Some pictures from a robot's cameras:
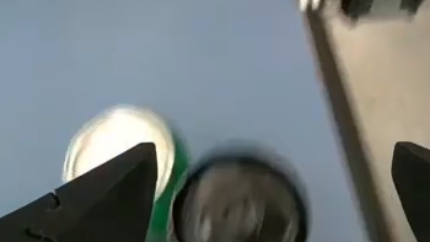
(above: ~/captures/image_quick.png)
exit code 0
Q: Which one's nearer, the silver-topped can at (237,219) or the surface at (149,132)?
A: silver-topped can at (237,219)
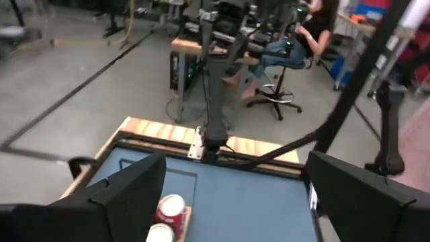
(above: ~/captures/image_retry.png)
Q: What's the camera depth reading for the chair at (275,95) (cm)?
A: 276.6
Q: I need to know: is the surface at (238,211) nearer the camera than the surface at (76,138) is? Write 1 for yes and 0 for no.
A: 1
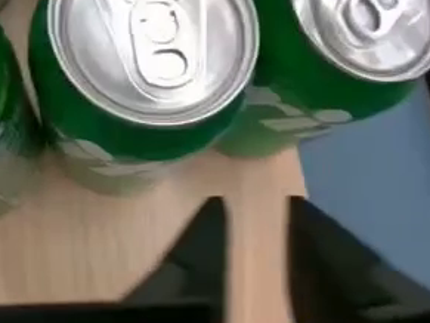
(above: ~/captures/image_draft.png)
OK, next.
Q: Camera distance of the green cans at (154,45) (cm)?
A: 11.9
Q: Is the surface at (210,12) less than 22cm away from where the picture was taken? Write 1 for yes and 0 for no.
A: 1
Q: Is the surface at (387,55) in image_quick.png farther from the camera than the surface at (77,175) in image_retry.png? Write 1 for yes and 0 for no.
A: 1
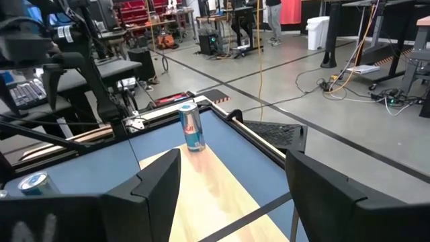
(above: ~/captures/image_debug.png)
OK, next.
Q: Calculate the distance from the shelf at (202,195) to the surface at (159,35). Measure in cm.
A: 627.3
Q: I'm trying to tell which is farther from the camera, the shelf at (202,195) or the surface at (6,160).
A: surface at (6,160)
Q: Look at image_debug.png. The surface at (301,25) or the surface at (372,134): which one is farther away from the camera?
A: surface at (301,25)
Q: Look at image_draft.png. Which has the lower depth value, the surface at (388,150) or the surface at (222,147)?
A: surface at (222,147)
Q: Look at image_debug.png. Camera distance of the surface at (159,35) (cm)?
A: 599.8
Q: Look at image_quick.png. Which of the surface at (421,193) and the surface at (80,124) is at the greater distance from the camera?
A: surface at (80,124)
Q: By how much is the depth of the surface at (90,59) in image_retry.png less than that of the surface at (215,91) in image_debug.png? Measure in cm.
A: 54.4
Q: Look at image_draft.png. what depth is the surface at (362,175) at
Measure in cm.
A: 31.1
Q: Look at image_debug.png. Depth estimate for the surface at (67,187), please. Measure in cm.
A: 62.8
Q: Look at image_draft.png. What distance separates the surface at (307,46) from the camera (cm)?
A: 13.4
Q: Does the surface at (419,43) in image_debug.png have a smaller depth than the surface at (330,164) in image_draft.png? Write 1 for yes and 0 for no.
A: 0
